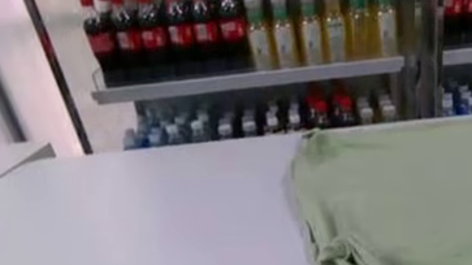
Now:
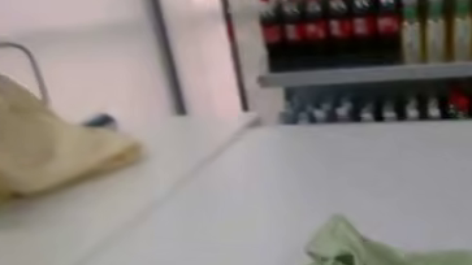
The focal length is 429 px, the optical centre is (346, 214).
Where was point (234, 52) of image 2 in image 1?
[55, 66]
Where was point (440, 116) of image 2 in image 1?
[299, 122]
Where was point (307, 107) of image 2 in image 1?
[160, 122]
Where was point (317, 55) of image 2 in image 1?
[160, 65]
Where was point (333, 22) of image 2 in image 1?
[172, 29]
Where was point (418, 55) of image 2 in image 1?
[269, 60]
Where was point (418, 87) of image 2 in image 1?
[277, 92]
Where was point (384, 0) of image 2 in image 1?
[224, 4]
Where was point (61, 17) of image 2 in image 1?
out of view
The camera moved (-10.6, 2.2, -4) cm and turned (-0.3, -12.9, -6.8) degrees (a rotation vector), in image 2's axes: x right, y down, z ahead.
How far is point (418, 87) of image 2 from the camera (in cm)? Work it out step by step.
Match in image 1: (277, 92)
Lens distortion: small
Corrected for the turn = (277, 92) rotated by (0.3, 12.9, 6.8) degrees = (389, 89)
Parallax in x = 389 − 418 = -29 px
Pixels from centre = 389 − 346 = 43 px
Depth = (focal length × move right − pixels from centre × move ahead) ÷ parallax = (429 × (-10.6) − 43 × (-4)) ÷ (-29) = (-4547.4 − (-172)) ÷ (-29) = -4375.4 ÷ (-29) = 150.9 cm
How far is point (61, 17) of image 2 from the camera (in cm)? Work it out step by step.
Match in image 1: out of view, so can't triangulate
Depth by eye ≈ 165.5 cm
